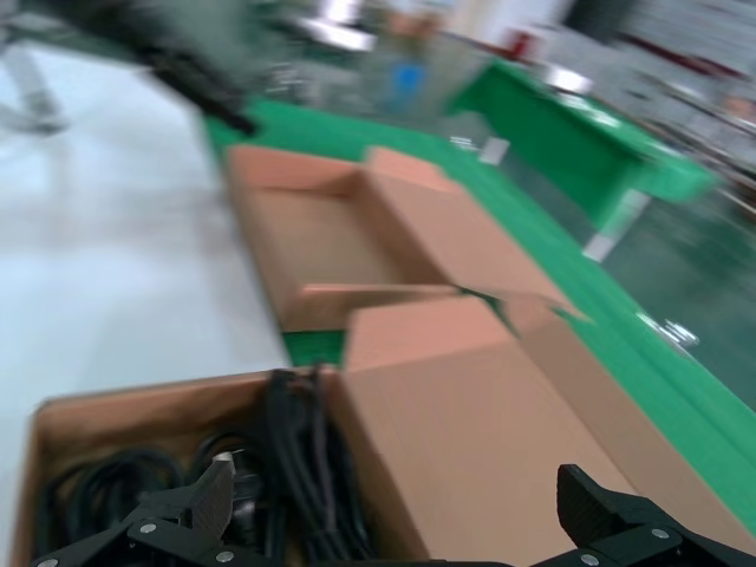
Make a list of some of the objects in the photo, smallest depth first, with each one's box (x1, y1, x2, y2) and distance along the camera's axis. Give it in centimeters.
- black cable: [34, 448, 183, 556], 23.6 cm
- black cable: [188, 429, 286, 560], 26.0 cm
- black cable: [265, 369, 374, 562], 28.3 cm
- open cardboard box: [11, 298, 756, 567], 32.9 cm
- green table: [206, 102, 756, 534], 53.8 cm
- open cardboard box: [228, 145, 572, 332], 55.3 cm
- green table: [448, 60, 718, 236], 190.6 cm

